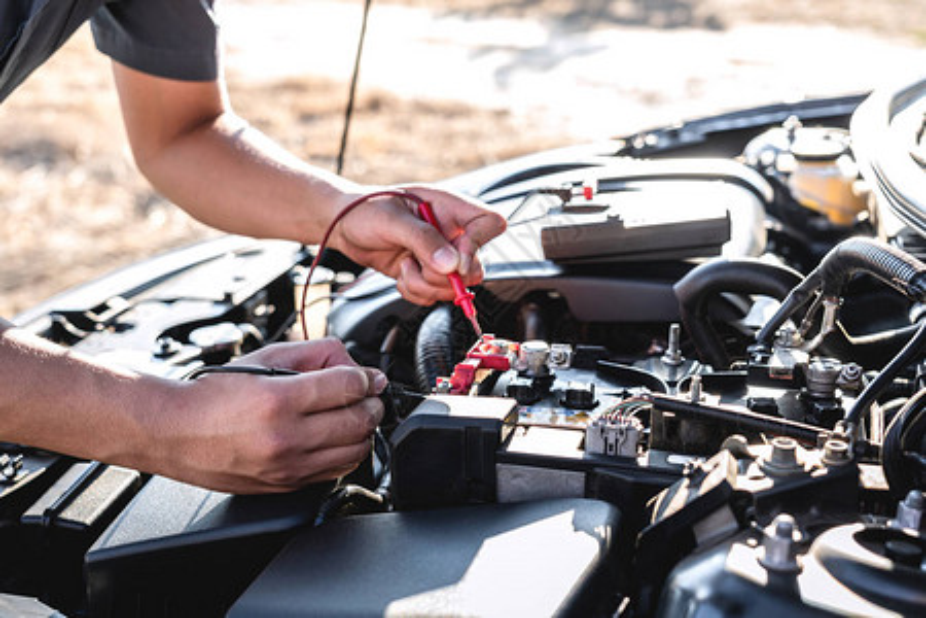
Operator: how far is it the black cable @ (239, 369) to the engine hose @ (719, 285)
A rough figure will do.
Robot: 31 centimetres
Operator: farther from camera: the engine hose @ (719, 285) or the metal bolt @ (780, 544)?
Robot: the engine hose
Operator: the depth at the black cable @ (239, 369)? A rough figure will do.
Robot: 92 centimetres
